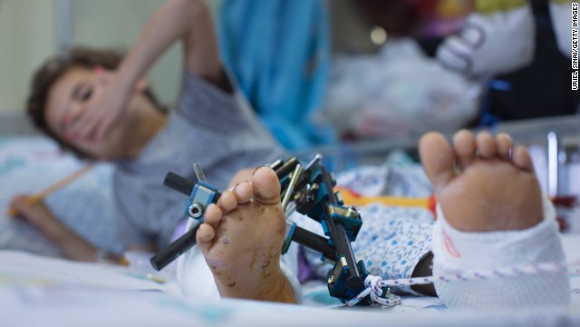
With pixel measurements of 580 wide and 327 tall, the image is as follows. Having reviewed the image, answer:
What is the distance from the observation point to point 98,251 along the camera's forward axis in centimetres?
129

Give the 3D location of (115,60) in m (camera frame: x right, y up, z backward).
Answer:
(-0.39, 0.23, -1.36)

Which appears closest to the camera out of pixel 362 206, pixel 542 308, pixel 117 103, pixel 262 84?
pixel 542 308

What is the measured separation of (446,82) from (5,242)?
3.30 ft

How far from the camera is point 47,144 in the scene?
61.6 inches

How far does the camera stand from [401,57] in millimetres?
1540

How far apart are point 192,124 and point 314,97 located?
438mm

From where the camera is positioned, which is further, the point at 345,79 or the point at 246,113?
the point at 345,79

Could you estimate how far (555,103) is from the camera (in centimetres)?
117

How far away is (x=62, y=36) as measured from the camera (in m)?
1.65

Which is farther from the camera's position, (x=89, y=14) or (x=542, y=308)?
(x=89, y=14)

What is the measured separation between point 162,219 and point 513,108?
2.38ft

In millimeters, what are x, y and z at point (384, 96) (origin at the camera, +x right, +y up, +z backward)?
(236, 166, -1506)

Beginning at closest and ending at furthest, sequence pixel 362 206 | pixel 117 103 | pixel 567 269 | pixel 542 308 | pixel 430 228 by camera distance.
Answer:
1. pixel 542 308
2. pixel 567 269
3. pixel 430 228
4. pixel 362 206
5. pixel 117 103

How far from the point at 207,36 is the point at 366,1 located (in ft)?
2.74

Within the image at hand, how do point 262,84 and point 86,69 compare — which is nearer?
point 86,69

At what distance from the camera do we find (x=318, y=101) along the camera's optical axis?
1.52 metres

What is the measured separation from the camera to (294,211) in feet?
1.78

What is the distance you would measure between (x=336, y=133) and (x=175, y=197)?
0.55 meters

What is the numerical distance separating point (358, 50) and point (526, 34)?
2.45 feet

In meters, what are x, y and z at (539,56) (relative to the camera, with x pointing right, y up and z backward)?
(0.45, 0.19, -1.08)

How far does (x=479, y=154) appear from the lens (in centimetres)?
46

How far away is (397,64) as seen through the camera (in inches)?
60.0
